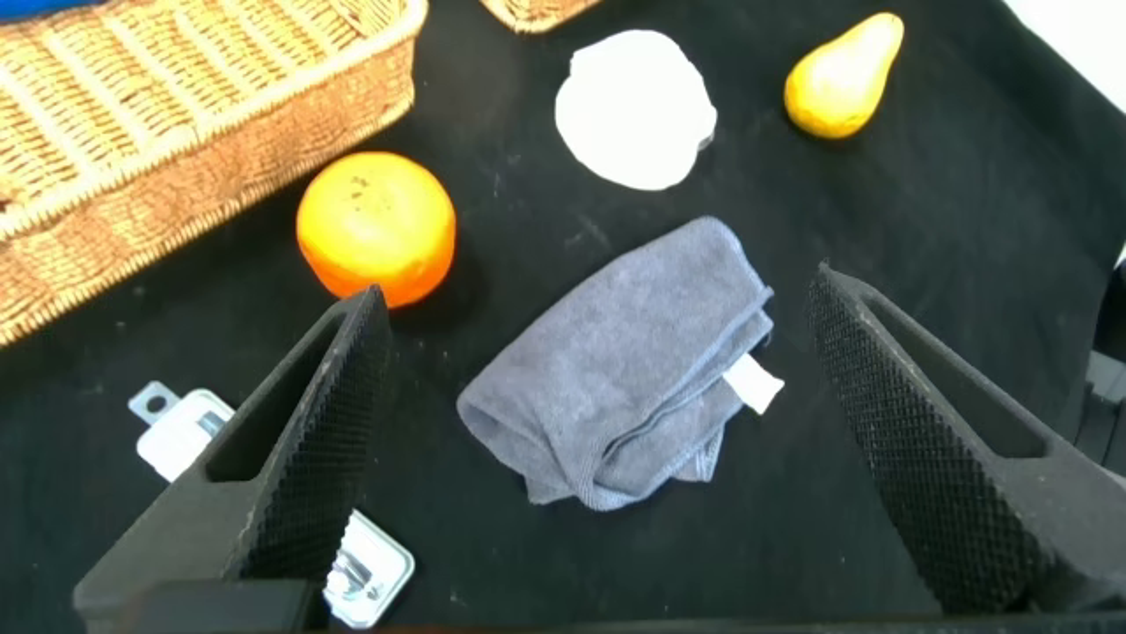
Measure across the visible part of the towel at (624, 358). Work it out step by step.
True span ≈ 11.8 cm
Endpoints: (567, 294), (715, 462)
Apparent span = √((715 - 567)² + (462 - 294)²) = 224 px
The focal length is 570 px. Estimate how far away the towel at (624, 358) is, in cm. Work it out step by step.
Distance = focal length × true span / apparent span = 570 × 11.8 / 224 = 30.0 cm
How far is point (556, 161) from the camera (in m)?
0.358
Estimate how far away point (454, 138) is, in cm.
34.1
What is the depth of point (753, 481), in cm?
31.5
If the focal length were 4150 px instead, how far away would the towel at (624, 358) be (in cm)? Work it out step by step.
Distance = focal length × true span / apparent span = 4150 × 11.8 / 224 = 218.6 cm
